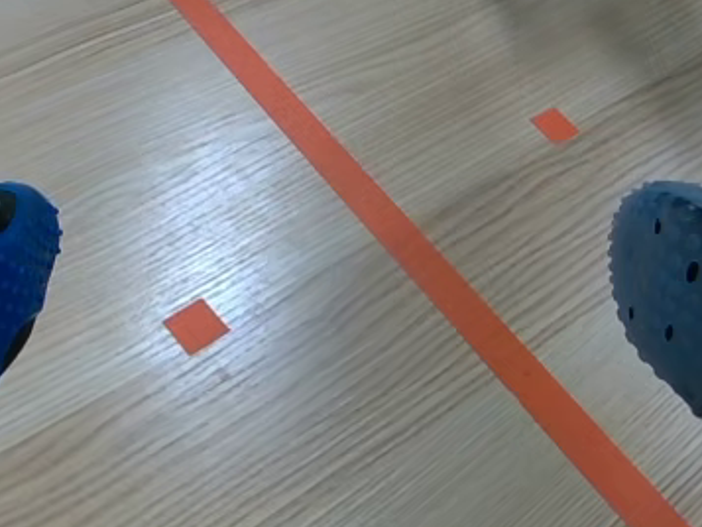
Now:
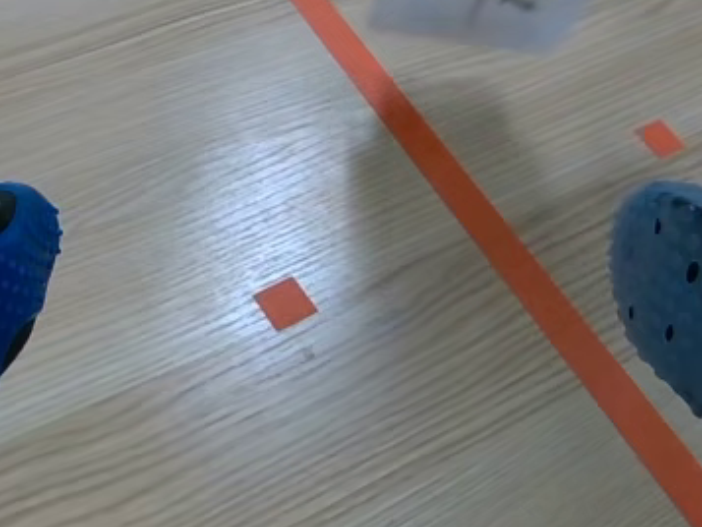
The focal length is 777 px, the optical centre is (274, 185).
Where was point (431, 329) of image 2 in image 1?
[345, 336]
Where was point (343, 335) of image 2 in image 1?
[257, 352]
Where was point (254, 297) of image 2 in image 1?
[164, 323]
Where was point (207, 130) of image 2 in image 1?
[106, 157]
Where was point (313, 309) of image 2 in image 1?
[225, 329]
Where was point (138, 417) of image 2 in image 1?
[53, 459]
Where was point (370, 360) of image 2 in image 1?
[286, 375]
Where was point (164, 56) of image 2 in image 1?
[58, 84]
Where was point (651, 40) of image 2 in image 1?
[540, 30]
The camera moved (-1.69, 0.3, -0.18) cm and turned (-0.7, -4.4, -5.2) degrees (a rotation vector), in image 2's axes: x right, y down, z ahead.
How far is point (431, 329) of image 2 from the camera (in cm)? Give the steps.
Match in image 1: (345, 336)
Lens distortion: small
Without the rotation = (345, 336) rotated by (0.7, 4.4, 5.2) degrees = (392, 336)
Parallax in x = 392 - 431 = -39 px
Pixels from centre = 392 - 274 = 118 px
Depth = (focal length * move right - pixels from centre * move ahead) / parallax = (777 * (-1.69) - 118 * (-0.18)) / (-39) = (-1313.13 - (-21.24)) / (-39) = -1291.89 / (-39) = 33.1 cm
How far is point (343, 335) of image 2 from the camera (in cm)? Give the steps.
Match in image 1: (257, 352)
Lens distortion: small
Without the rotation = (257, 352) rotated by (0.7, 4.4, 5.2) degrees = (302, 343)
Parallax in x = 302 - 343 = -41 px
Pixels from centre = 302 - 274 = 28 px
Depth = (focal length * move right - pixels from centre * move ahead) / parallax = (777 * (-1.69) - 28 * (-0.18)) / (-41) = (-1313.13 - (-5.04)) / (-41) = -1308.09 / (-41) = 31.9 cm
